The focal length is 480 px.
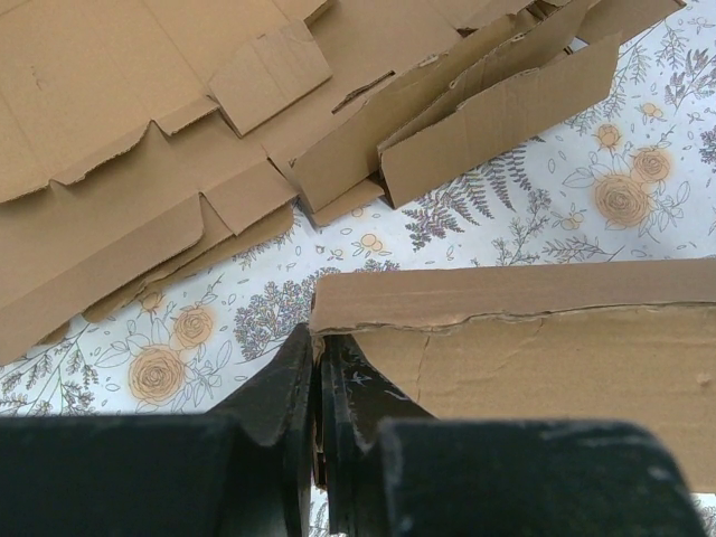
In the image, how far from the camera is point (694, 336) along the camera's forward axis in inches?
5.76

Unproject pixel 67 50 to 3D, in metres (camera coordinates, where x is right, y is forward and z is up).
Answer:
(-0.245, 0.391, 0.184)

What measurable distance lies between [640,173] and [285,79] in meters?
0.284

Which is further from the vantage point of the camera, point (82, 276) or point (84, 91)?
point (84, 91)

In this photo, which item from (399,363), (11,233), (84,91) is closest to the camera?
(399,363)

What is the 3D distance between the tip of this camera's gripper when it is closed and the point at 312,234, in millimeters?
217

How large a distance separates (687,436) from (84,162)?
1.277 ft

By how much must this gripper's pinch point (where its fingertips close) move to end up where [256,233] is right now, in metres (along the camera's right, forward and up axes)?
(-0.062, 0.189, 0.045)

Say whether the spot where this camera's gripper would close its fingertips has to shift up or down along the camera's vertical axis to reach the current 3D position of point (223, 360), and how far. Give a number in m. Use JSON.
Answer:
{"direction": "down", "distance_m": 0.044}

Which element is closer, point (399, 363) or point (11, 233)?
point (399, 363)

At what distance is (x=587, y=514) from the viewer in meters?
0.030

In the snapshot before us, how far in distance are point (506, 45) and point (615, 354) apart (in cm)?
23.3

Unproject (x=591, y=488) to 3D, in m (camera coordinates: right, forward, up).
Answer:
(0.015, 0.031, -0.014)

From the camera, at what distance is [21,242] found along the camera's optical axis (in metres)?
0.342

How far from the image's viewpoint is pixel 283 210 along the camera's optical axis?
34.3 centimetres

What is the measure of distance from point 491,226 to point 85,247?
0.993 feet

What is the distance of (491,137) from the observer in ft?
1.138

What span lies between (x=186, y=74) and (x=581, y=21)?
305mm

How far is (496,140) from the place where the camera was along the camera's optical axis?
1.155 ft

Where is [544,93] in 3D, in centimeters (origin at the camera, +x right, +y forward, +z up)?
(12.6, 33.3, 11.9)

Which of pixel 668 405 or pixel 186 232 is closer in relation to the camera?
pixel 668 405

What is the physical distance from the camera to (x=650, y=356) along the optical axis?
0.484ft

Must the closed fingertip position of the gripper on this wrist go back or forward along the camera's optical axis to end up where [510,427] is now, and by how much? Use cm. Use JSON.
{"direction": "back", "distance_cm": 11.5}

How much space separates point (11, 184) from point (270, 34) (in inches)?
8.79

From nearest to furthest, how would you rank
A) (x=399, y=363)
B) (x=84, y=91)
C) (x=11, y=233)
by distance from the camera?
(x=399, y=363), (x=11, y=233), (x=84, y=91)

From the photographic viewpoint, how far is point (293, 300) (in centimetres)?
34.4

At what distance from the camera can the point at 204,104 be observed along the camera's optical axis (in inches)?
14.38
